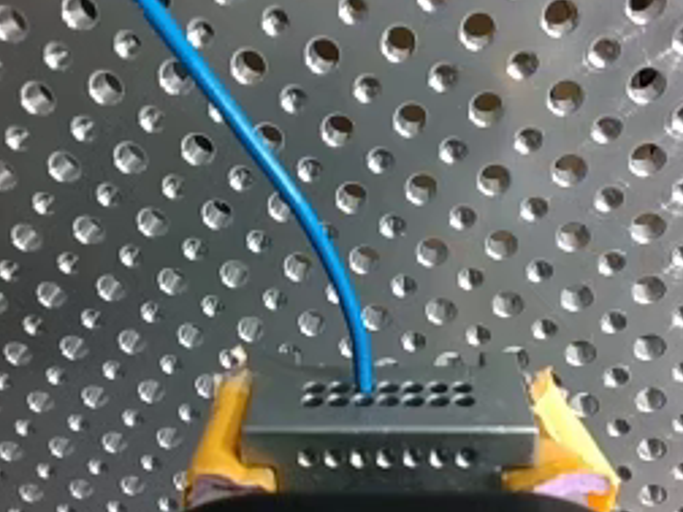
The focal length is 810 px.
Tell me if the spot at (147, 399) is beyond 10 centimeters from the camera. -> yes
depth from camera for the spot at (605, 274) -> 23.3 centimeters
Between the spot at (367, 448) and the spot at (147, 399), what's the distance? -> 17.9 centimeters
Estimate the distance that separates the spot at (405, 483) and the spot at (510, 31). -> 13.1 centimeters
